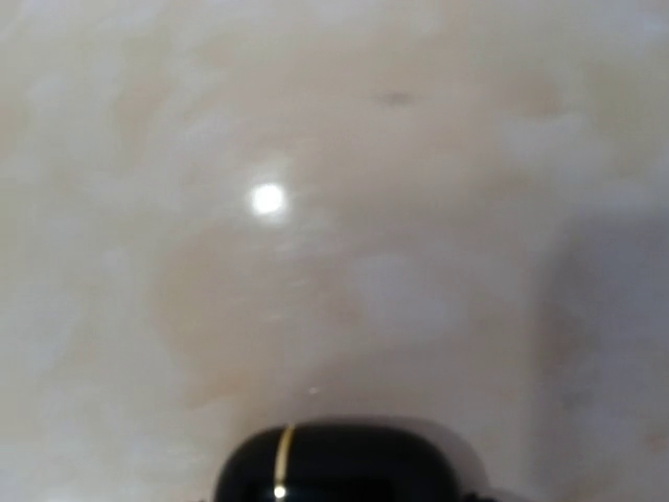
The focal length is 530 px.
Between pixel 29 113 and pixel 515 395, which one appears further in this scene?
pixel 29 113

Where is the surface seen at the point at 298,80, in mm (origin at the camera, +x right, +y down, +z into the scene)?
(-6, -34, 104)

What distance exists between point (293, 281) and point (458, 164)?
3.9cm

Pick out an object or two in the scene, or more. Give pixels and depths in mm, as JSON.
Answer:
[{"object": "black charging case", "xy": [345, 464], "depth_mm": 83}]

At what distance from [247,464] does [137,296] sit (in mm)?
45

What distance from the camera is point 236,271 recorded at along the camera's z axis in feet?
0.348

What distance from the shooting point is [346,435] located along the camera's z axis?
87mm

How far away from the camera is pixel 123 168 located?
11.2 cm

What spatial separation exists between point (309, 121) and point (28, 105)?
0.072 m

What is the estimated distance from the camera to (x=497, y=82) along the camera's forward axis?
0.096m

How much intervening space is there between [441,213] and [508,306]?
21 millimetres

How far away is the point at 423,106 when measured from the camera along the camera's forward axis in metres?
0.099

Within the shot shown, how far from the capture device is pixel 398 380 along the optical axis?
9.9cm

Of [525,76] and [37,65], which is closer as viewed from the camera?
[525,76]

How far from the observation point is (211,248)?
0.352ft

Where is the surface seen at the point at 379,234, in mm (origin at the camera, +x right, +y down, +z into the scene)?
(10, -3, 100)

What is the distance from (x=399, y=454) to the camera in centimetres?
8.5
